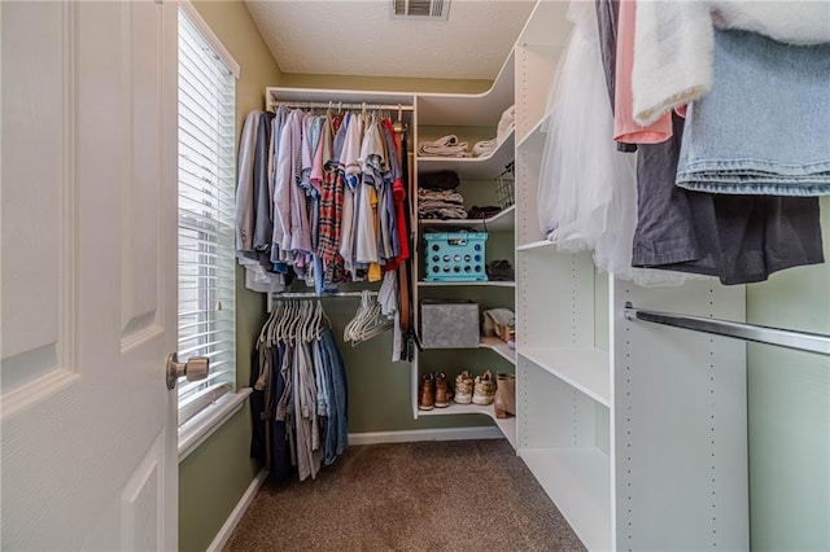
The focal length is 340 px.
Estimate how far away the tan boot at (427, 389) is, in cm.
201.6
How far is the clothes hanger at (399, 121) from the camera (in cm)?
191.6
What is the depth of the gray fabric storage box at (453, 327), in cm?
192.9
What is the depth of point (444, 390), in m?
2.012
